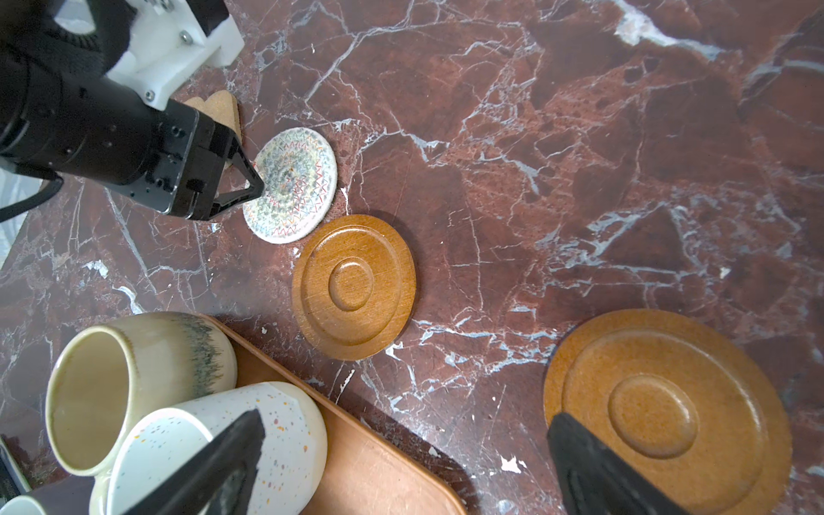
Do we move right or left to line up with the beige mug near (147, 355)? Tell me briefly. The beige mug near (147, 355)? left.
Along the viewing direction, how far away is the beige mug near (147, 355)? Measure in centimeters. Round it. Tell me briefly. Estimated at 19 centimetres.
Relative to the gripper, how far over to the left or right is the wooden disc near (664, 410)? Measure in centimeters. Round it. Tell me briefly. Roughly 15 centimetres right for the wooden disc near (664, 410).
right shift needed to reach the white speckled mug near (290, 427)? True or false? False.
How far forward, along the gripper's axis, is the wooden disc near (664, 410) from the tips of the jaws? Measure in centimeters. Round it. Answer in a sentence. That'd be 5 centimetres.
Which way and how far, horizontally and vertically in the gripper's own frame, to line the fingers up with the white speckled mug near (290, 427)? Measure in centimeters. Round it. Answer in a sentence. To line the gripper up with the white speckled mug near (290, 427) in its own frame, it should move 7 centimetres left and 8 centimetres down.
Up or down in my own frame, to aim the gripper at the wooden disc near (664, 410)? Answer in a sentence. To aim directly at the wooden disc near (664, 410), the end effector must shift, in its own frame, down.
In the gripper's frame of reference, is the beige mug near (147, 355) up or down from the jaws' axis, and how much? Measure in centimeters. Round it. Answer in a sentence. The TCP, moving up or down in the tool frame to center on the beige mug near (147, 355), needs to go 5 centimetres down.
